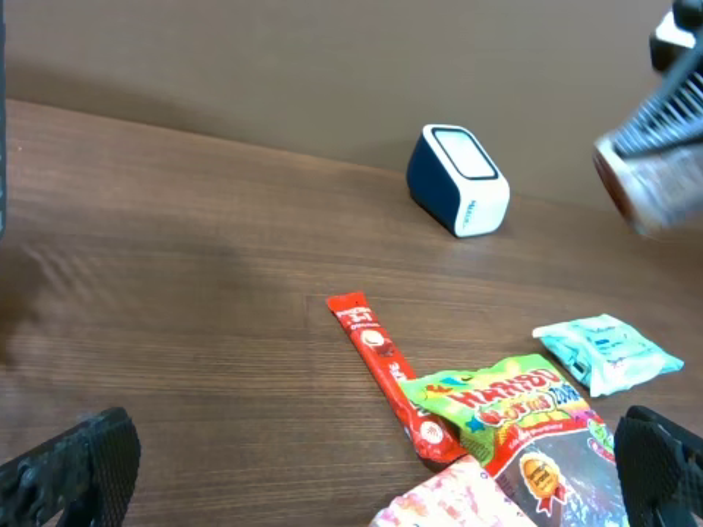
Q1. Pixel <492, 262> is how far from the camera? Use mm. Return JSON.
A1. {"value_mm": 518}

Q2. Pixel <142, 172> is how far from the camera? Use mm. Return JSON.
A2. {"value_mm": 480}

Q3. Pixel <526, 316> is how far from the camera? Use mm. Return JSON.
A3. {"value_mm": 448}

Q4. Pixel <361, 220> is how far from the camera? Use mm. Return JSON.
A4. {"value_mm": 517}

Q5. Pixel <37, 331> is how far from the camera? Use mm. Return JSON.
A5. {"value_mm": 298}

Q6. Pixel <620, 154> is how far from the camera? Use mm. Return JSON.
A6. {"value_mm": 265}

